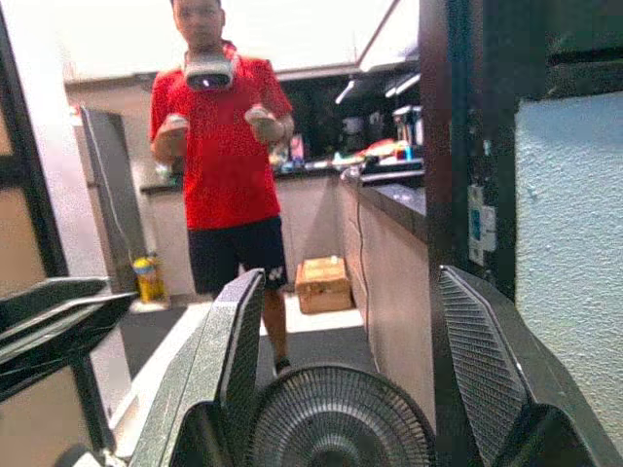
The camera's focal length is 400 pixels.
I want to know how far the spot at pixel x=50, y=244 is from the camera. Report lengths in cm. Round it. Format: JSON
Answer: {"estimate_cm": 108}
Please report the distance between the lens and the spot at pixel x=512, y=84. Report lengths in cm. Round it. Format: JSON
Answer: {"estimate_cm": 28}
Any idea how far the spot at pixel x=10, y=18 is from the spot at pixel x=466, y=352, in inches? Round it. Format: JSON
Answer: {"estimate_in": 54}
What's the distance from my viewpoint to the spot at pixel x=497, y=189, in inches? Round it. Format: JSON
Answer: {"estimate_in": 12}
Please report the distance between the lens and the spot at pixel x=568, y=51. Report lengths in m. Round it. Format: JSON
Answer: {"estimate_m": 0.28}
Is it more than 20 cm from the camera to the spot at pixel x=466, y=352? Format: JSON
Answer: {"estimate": false}
